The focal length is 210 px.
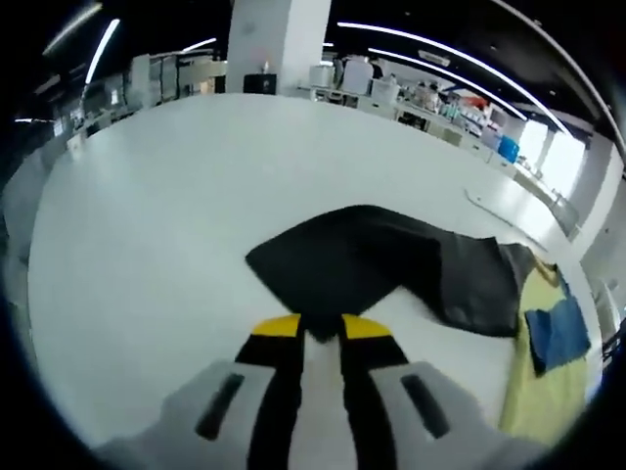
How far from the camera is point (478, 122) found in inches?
143.48

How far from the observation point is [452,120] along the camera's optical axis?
157.07 inches

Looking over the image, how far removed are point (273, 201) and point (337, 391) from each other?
0.605 feet

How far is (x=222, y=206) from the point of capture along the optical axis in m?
0.198

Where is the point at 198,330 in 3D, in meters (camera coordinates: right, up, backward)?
(-0.079, -0.065, -0.105)

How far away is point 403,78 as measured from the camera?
4530 mm

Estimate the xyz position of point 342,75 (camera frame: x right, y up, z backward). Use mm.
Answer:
(255, 1695, -1811)

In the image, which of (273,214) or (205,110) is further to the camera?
(205,110)

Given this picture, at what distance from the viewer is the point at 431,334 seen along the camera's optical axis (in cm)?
12.5

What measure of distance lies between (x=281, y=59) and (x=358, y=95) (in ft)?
3.319

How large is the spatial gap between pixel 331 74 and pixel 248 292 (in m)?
2.541

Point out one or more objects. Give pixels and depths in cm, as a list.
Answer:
- dark sleeve (362, 259): 16.7 cm

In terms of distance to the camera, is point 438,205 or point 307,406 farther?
point 438,205

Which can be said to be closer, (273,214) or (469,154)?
(273,214)

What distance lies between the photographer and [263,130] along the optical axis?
401 millimetres

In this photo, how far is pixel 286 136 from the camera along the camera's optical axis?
15.03 inches

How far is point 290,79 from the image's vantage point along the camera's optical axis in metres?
2.019

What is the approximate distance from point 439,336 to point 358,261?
3.64 inches
